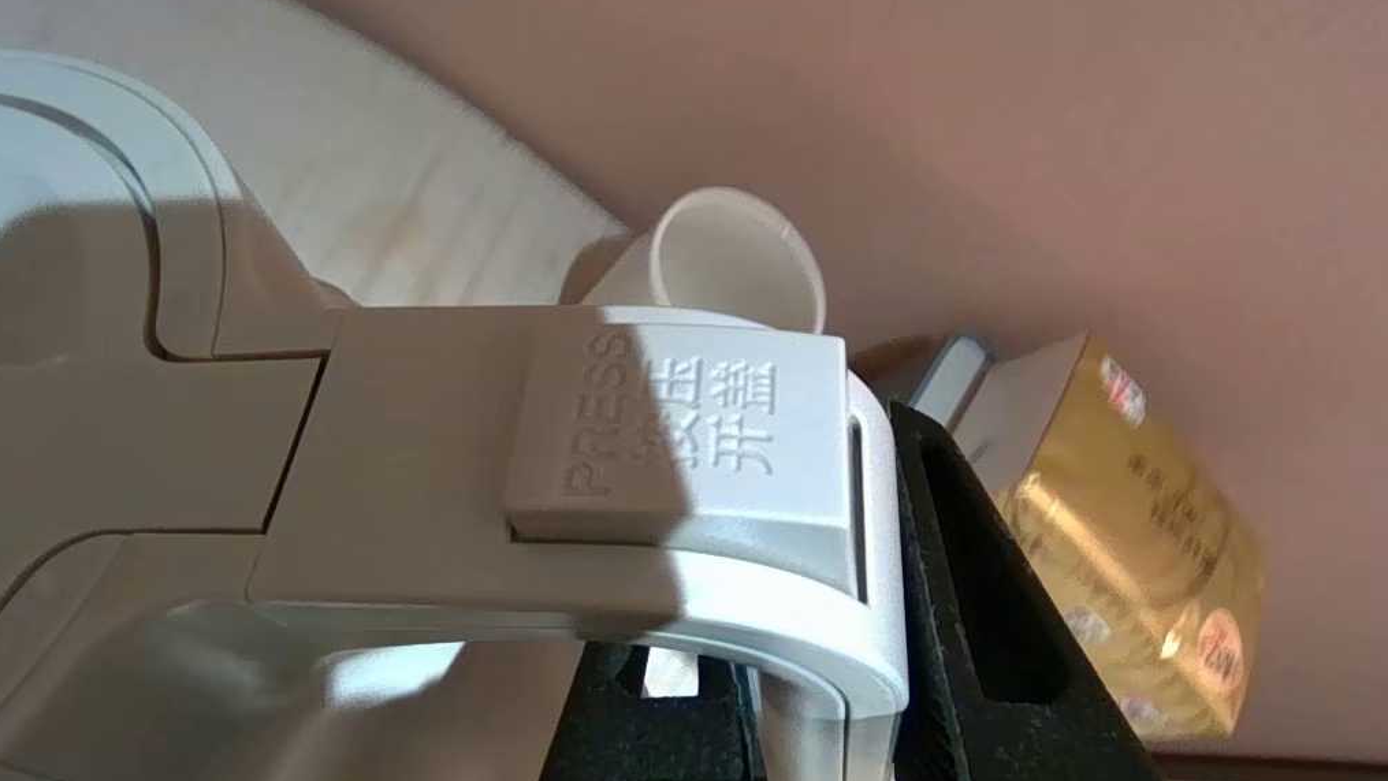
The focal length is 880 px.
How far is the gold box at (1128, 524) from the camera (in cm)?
33.9
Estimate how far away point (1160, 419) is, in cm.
35.3
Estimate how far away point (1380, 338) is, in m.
0.337
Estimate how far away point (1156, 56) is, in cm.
27.7
